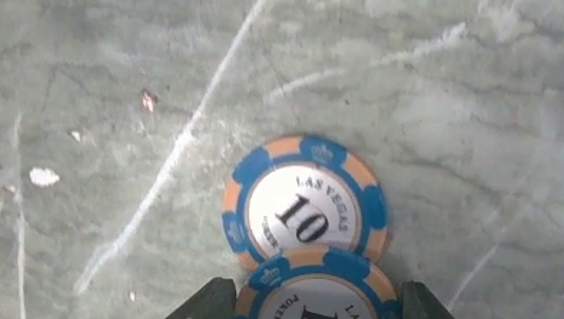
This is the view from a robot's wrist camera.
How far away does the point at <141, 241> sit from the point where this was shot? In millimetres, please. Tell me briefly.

The point at <141, 241> sits about 163 millimetres away.

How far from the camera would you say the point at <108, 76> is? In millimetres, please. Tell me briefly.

The camera is 154 millimetres from the point at <108, 76>.

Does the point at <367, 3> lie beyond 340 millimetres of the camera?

No

